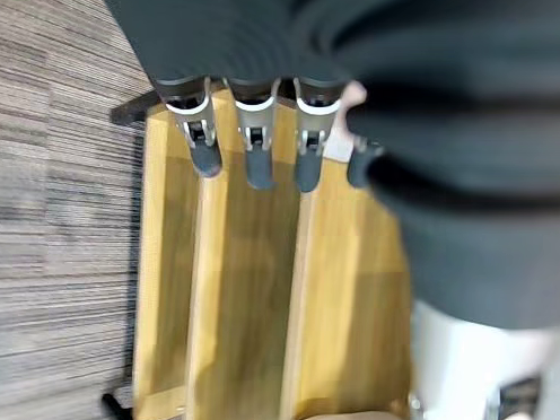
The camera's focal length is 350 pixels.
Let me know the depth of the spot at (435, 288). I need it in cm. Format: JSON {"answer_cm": 6.3}
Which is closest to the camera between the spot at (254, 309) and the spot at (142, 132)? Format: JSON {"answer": "spot at (254, 309)"}
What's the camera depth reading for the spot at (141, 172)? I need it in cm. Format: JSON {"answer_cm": 68.9}
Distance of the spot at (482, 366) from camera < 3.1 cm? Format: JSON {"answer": false}
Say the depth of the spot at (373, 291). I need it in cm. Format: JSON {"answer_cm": 40.7}
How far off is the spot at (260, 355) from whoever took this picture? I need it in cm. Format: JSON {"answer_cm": 52.3}
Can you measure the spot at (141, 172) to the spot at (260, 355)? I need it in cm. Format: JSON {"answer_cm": 40.4}
